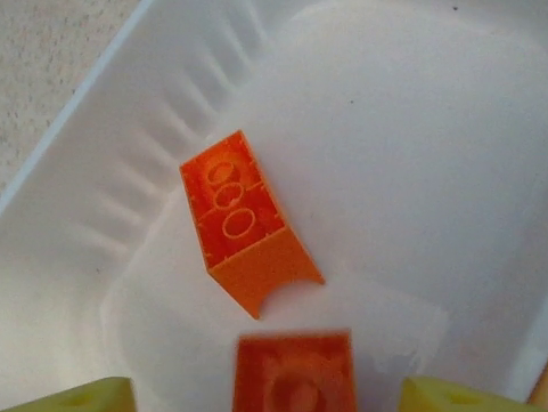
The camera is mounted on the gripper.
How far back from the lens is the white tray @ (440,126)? The white tray @ (440,126) appears at a camera distance of 18.7 cm.
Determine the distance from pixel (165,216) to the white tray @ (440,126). The distance separating pixel (165,216) and the white tray @ (440,126) is roughly 12.6 cm.
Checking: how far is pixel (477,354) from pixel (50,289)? In the real scene, pixel (477,354) and pixel (50,289) are separated by 16.3 cm, point to point.
